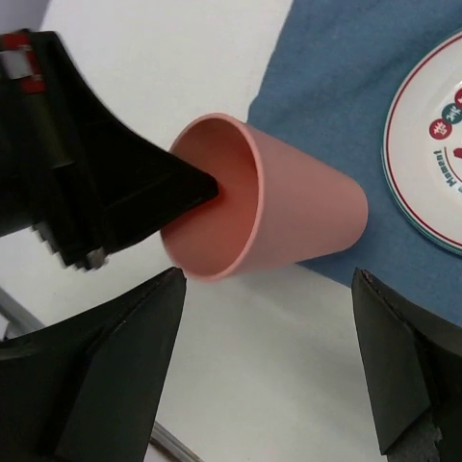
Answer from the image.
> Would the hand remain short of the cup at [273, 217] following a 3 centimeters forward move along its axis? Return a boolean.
True
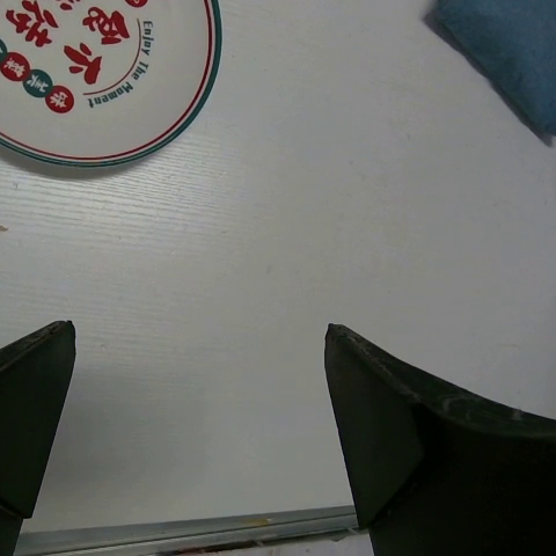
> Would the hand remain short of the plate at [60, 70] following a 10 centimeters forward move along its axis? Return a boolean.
True
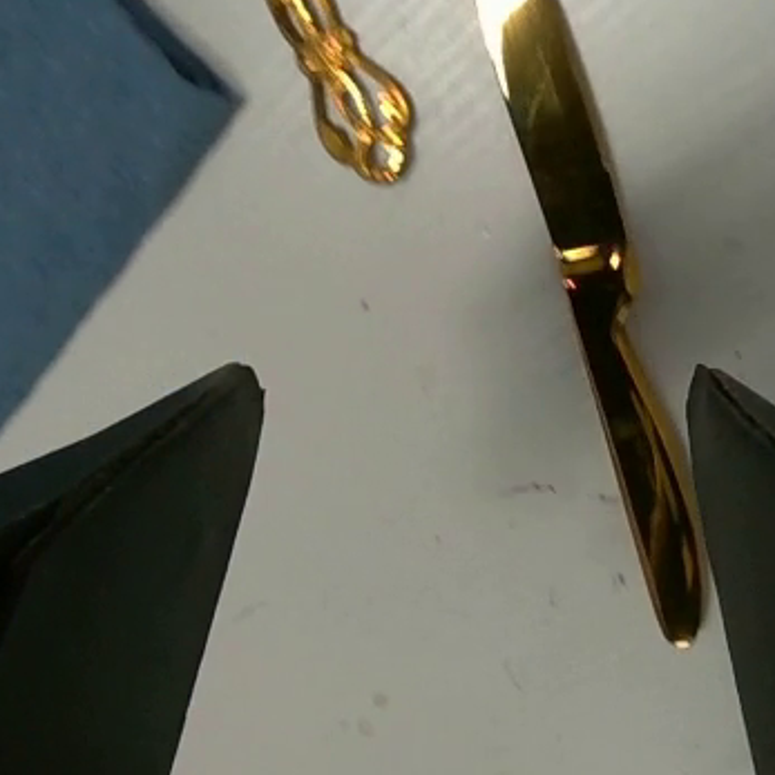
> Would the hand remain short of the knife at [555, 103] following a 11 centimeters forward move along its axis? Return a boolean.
False
